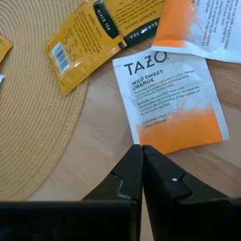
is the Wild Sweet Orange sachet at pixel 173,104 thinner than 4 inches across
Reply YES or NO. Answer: YES
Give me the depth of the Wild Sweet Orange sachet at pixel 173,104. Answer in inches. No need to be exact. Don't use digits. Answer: Six inches
